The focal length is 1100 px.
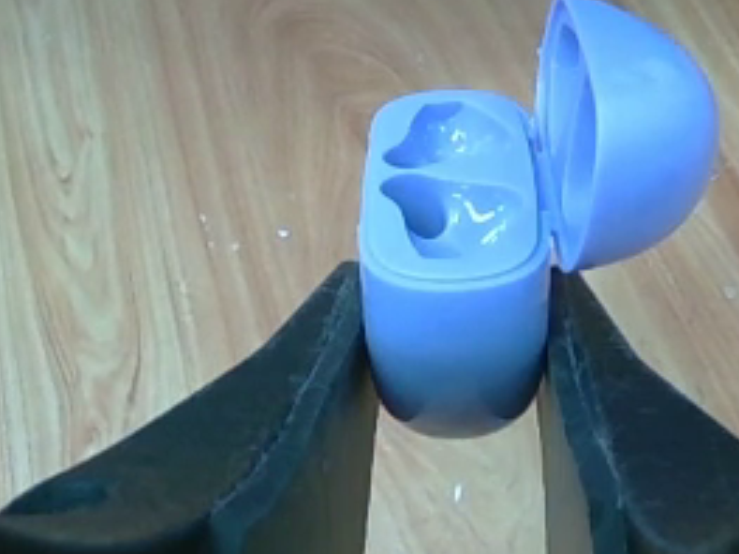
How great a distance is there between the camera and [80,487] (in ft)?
0.270

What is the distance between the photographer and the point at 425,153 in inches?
5.27

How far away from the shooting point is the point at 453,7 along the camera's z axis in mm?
366

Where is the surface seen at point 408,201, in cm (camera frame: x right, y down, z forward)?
(0.5, -0.9, 12.2)

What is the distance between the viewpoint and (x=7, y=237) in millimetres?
348

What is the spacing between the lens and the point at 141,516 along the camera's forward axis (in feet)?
0.242

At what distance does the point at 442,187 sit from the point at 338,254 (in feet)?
0.675

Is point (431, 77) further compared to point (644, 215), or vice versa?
point (431, 77)

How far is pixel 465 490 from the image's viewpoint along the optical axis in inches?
11.22

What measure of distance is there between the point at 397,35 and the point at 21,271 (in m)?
0.139

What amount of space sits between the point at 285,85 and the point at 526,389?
25.6cm

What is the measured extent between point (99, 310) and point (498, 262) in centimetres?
23.7

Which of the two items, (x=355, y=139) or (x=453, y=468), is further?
(x=355, y=139)

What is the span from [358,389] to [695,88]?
48 mm

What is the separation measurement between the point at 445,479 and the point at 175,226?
0.115m

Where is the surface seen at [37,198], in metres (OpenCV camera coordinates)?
(-0.102, -0.025, 0.354)

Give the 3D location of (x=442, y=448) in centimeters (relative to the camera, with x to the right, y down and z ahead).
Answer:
(2.0, 4.4, 29.1)

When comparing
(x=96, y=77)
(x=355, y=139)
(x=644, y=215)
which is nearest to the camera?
(x=644, y=215)

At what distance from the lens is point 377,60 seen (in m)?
0.359

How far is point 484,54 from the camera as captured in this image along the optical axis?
35.4 cm

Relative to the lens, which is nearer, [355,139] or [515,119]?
[515,119]

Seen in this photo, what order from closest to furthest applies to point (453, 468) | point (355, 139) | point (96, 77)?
point (453, 468), point (355, 139), point (96, 77)

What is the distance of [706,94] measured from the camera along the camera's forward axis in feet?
0.366
